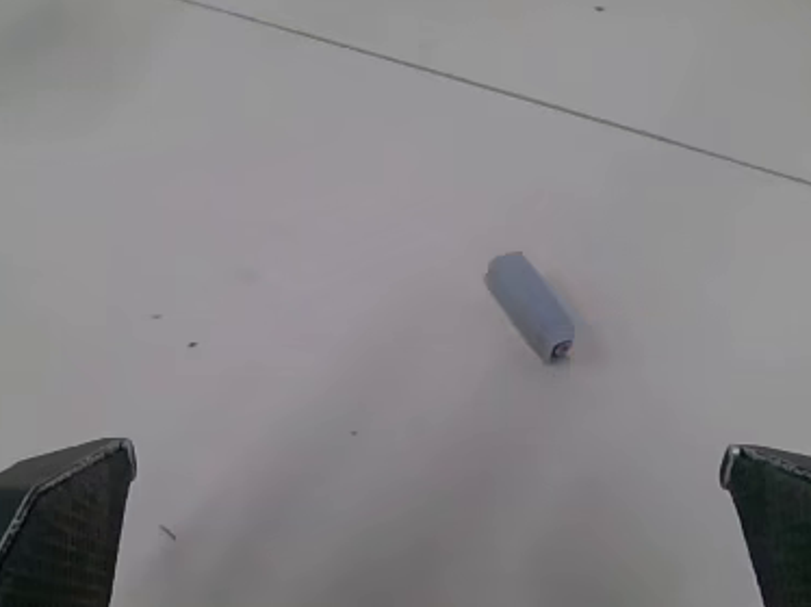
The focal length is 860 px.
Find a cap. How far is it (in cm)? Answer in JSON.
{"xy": [530, 304], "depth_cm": 21.0}
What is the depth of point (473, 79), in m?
0.28
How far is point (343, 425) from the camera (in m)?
0.20
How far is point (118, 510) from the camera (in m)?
0.10
